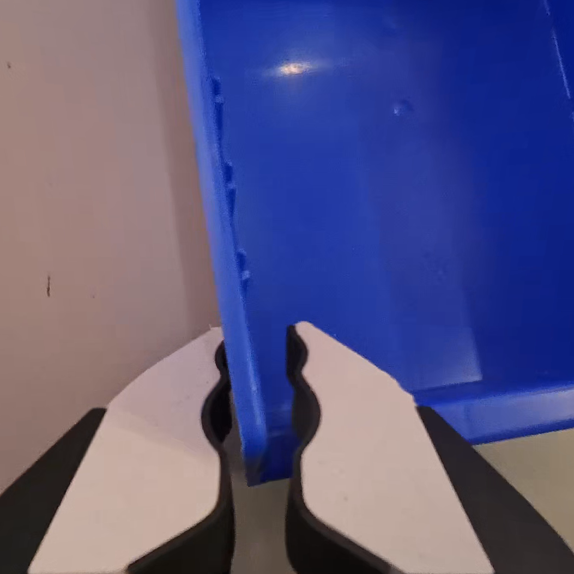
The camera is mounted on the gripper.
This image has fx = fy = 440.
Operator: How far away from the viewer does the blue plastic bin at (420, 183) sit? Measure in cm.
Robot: The blue plastic bin at (420, 183) has a depth from the camera of 21.7cm.
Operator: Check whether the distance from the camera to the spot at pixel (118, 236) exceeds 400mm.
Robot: No.
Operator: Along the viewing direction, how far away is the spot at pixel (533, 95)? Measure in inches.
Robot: From where the picture was taken, the spot at pixel (533, 95) is about 9.6in away.
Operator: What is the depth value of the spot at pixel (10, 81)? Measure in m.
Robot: The spot at pixel (10, 81) appears at a camera distance of 0.195m.
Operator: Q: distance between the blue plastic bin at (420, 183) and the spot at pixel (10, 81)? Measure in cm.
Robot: The spot at pixel (10, 81) lies at a distance from the blue plastic bin at (420, 183) of about 18.1cm.
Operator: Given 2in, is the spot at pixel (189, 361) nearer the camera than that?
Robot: No.
